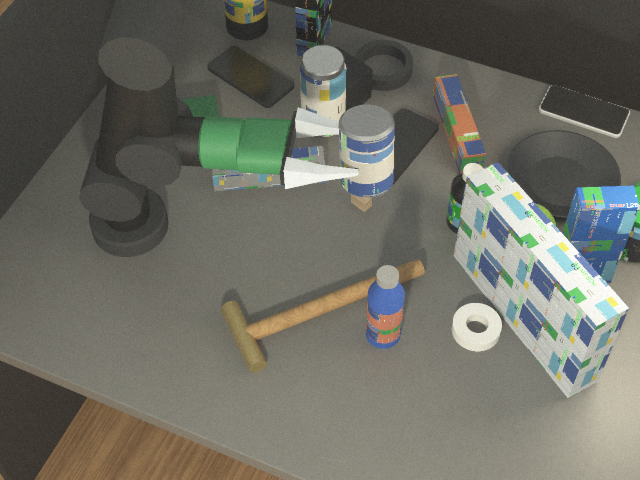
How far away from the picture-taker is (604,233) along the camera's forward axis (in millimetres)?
1472

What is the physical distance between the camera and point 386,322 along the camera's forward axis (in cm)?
145.4

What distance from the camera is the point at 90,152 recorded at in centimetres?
173.5

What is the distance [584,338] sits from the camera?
4.422 feet

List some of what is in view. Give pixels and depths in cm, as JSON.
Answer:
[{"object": "box", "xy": [601, 225], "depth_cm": 145.7}]

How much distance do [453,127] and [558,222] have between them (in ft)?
0.743

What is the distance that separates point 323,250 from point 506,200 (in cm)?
31.8

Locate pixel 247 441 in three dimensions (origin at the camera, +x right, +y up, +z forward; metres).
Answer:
(-0.098, -0.272, 1.429)

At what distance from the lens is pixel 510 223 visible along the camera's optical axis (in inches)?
55.21

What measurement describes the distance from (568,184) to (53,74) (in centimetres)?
83.2

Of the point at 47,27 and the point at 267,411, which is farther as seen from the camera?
the point at 47,27

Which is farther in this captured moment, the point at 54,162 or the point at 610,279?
the point at 54,162

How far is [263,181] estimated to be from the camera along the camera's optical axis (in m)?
1.675

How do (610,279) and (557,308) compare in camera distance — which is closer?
(557,308)

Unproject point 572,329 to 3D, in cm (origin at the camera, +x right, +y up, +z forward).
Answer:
(32.6, -11.6, 136.6)

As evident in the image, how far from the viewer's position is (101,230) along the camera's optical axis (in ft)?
5.238

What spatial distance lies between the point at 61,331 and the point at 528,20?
1157 mm

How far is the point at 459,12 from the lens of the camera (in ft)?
7.220
